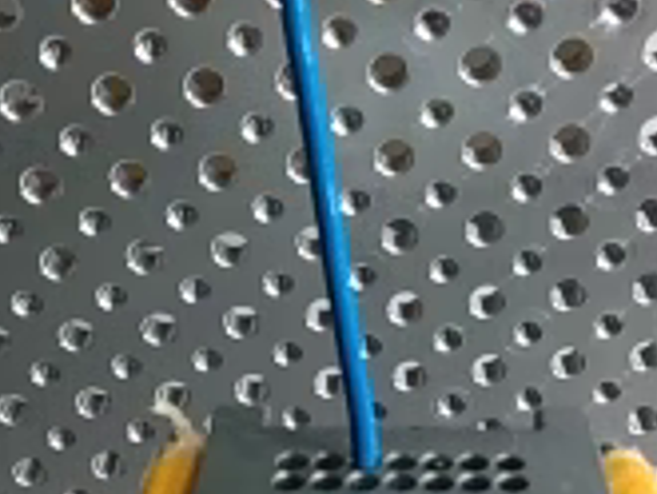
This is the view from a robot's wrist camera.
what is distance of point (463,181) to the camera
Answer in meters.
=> 0.270 m
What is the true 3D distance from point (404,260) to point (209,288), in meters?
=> 0.047 m
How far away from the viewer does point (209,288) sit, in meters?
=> 0.286 m
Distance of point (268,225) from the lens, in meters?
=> 0.275 m
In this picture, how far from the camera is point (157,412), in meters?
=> 0.299 m
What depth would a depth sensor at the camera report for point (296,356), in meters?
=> 0.294 m
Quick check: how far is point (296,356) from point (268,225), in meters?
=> 0.038 m
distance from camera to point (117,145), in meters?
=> 0.266 m
